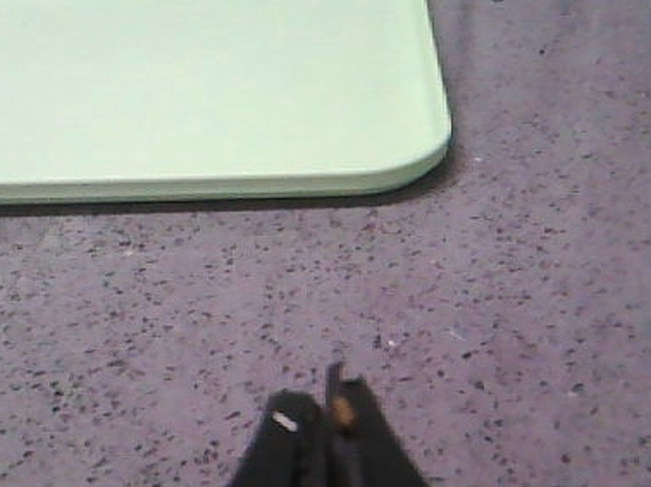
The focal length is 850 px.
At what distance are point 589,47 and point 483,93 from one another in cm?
7.1

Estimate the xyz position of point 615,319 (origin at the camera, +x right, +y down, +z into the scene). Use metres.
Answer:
(0.078, 0.020, 0.231)

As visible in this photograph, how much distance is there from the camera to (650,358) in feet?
0.71

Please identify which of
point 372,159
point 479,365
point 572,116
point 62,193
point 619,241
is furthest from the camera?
point 572,116

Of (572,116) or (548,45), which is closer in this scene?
(572,116)

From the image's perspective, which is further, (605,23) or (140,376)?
(605,23)

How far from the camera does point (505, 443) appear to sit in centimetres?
19.6

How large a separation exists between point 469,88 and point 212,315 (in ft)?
0.58

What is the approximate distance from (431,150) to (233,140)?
0.08 m

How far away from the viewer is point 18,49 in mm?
414

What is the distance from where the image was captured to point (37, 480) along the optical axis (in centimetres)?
19.3

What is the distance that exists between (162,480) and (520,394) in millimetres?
87

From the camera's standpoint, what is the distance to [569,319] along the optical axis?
0.760 ft

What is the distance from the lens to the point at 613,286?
0.24m

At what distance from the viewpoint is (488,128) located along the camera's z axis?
330mm

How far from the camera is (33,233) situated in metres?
0.28

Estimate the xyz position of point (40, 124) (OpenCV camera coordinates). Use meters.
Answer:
(-0.116, -0.048, 0.343)

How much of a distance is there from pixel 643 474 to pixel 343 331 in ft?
0.27

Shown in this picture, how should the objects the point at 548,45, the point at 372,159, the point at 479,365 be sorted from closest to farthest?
1. the point at 479,365
2. the point at 372,159
3. the point at 548,45

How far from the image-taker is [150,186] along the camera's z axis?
28.3 cm

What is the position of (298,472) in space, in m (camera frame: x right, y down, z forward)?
(-0.003, 0.024, 0.090)

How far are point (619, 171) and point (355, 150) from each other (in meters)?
0.09
